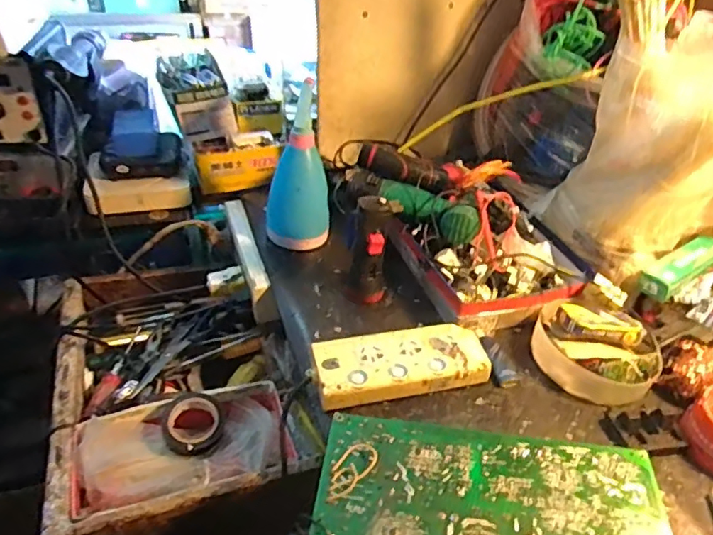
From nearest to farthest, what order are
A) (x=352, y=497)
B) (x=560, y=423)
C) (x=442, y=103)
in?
(x=352, y=497) < (x=560, y=423) < (x=442, y=103)

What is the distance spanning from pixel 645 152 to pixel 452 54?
0.371 metres

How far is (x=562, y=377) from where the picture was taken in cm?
57.6

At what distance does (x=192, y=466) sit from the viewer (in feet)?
1.950

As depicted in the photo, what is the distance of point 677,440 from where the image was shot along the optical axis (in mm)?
537

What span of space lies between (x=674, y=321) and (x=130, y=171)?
2.404ft

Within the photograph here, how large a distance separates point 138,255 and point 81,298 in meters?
0.092

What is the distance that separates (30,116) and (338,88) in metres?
0.412

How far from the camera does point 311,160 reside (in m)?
0.718

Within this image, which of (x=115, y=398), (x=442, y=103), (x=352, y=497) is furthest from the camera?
(x=442, y=103)

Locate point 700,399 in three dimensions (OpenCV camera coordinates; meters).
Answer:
(0.341, 0.131, 0.538)

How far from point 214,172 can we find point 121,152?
0.421ft

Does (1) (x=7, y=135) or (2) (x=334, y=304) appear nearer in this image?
(2) (x=334, y=304)

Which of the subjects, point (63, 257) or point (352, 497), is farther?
point (63, 257)

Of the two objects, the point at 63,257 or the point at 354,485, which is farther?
the point at 63,257

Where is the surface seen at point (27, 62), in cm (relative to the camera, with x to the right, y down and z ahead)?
(-41.0, -25.7, 73.6)

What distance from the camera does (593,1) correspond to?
683 mm

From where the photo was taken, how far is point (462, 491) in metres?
0.451

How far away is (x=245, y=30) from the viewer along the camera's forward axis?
2.691 meters

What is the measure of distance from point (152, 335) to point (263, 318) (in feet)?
0.545

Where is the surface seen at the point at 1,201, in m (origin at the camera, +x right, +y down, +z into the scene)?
(-0.498, -0.092, 0.831)

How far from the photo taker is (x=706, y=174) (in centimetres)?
58.3

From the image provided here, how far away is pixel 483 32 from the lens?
864mm
